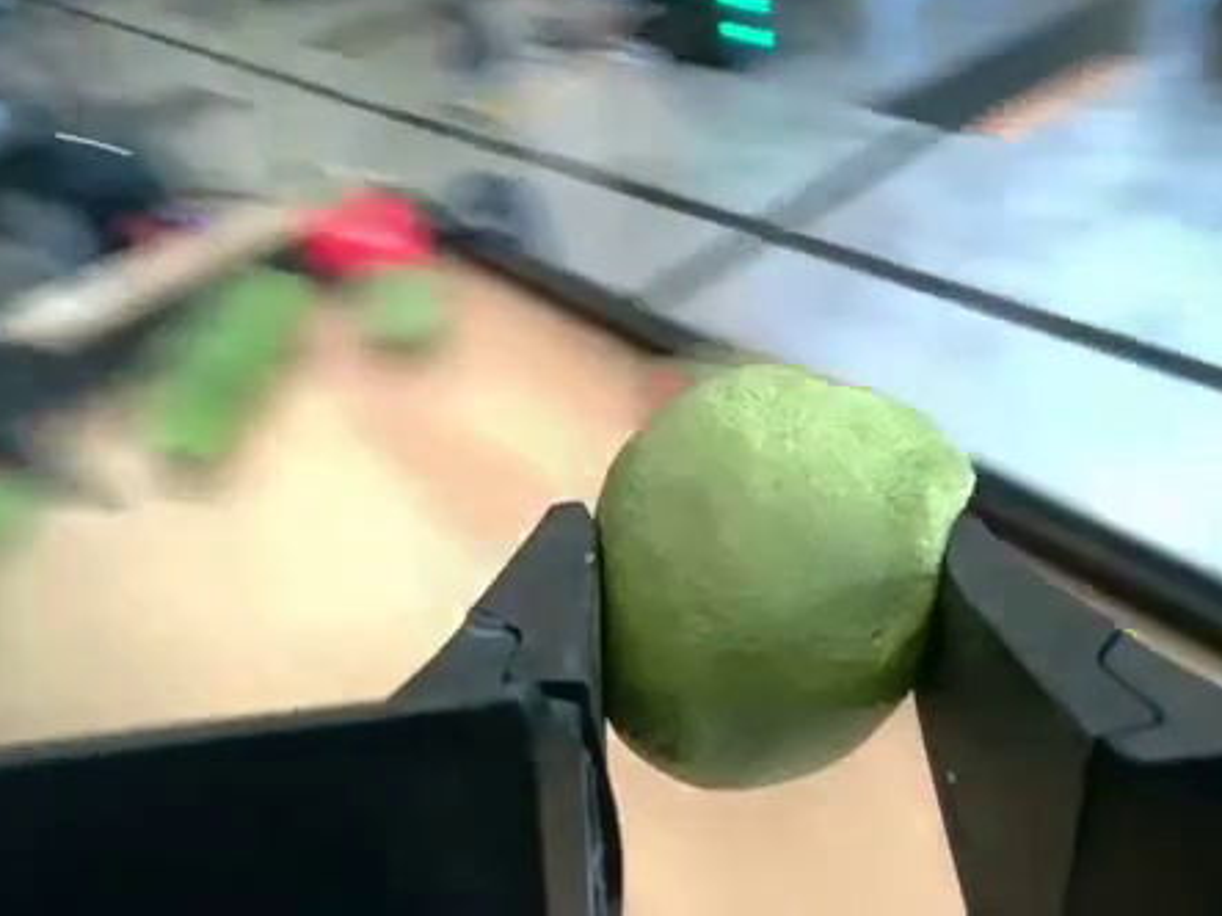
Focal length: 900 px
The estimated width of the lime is thirty-seven millimetres.
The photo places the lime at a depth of ninety-one millimetres.
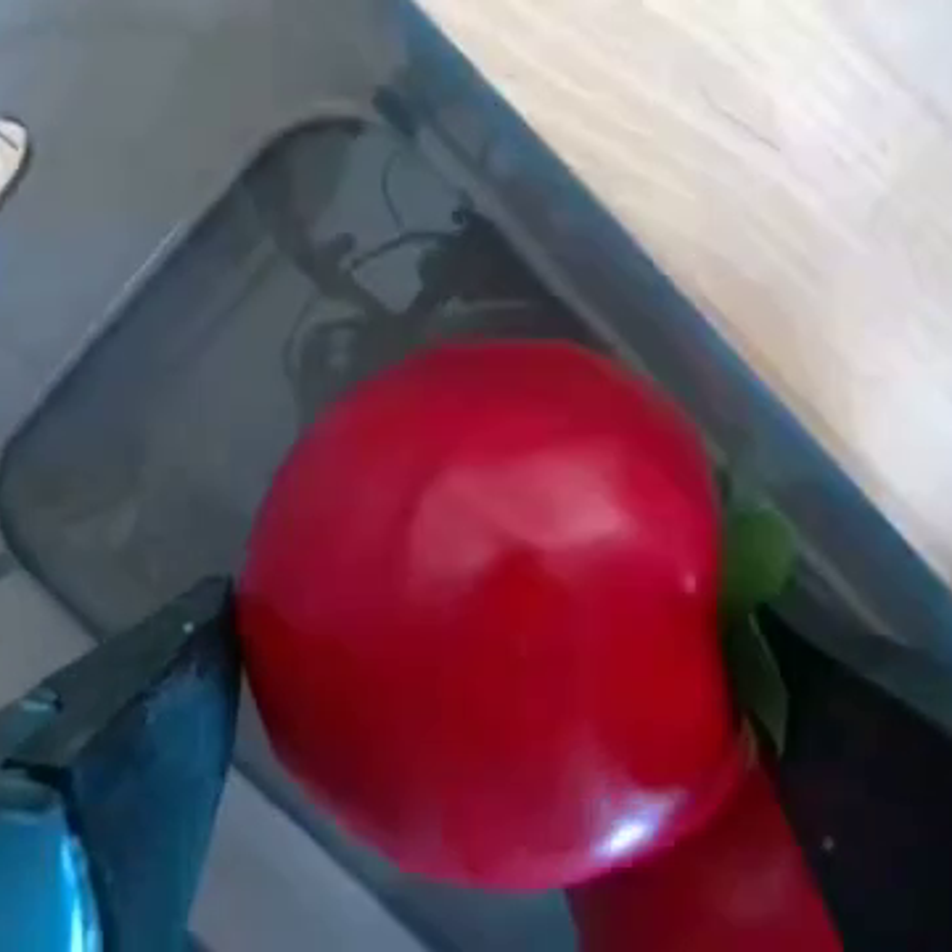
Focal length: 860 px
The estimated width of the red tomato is fifty millimetres.
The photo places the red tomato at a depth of eighty-eight millimetres.
